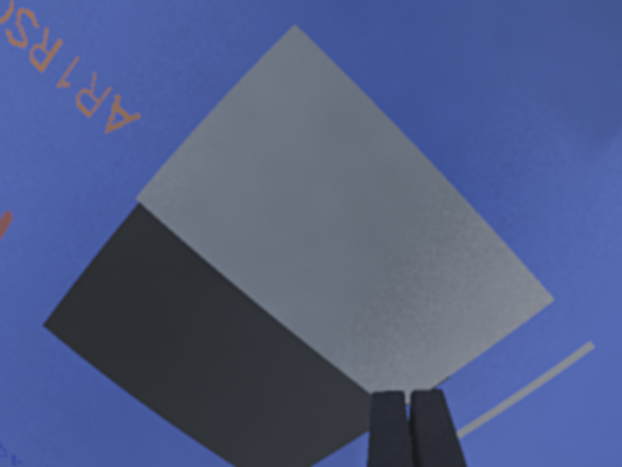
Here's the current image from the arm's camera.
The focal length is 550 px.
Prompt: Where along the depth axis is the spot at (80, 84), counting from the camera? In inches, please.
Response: 3.8

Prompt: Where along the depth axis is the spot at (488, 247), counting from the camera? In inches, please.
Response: 4.2

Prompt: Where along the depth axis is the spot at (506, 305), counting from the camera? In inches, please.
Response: 4.4

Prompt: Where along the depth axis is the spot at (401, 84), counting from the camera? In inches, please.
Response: 3.7

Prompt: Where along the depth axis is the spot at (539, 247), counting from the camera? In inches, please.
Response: 4.1

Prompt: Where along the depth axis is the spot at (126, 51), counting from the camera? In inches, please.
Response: 3.7

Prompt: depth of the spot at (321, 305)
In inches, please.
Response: 4.5

